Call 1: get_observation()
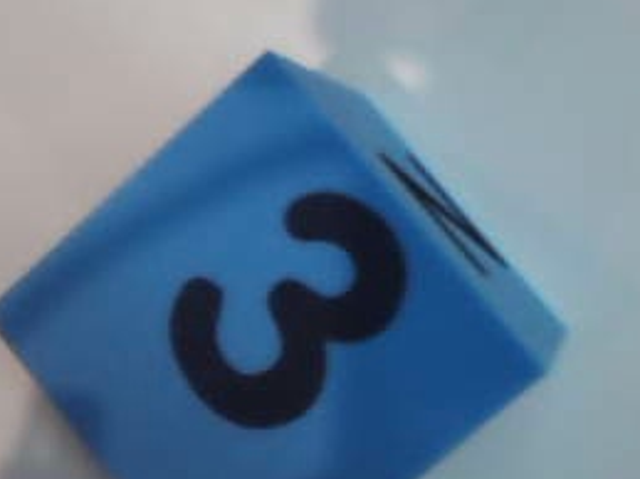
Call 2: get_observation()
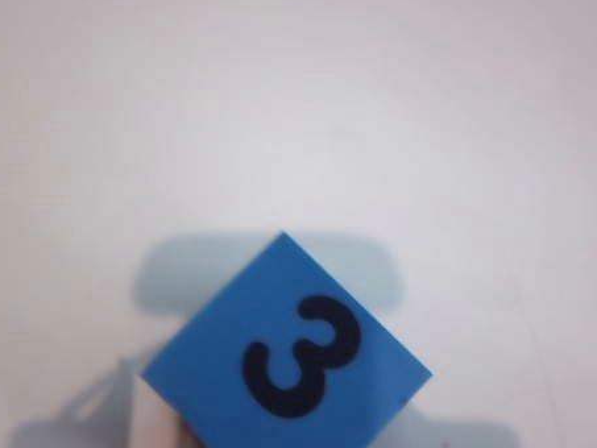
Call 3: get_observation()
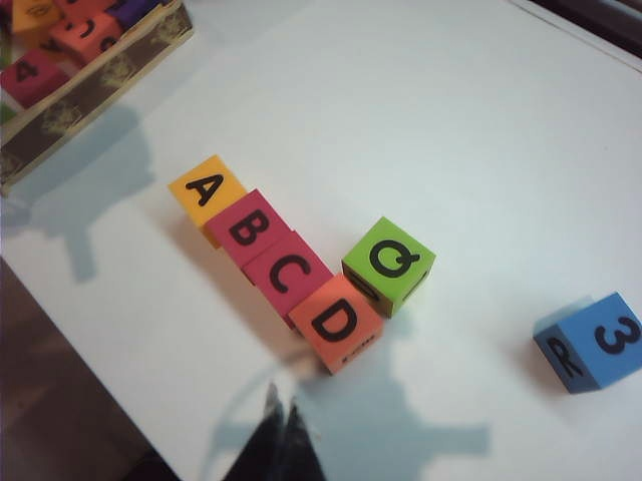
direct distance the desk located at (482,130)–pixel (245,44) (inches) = 10.6
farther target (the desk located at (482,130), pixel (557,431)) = desk located at (482,130)
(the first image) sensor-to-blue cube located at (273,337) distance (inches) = 5.3
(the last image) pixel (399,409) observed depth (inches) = 13.8
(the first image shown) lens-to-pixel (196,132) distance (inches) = 5.4
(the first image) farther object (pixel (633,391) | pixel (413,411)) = pixel (633,391)
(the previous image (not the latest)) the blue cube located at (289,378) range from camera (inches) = 5.6
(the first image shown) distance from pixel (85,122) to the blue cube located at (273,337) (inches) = 3.0
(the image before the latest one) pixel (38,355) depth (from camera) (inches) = 7.5
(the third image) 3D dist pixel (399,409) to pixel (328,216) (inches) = 6.8
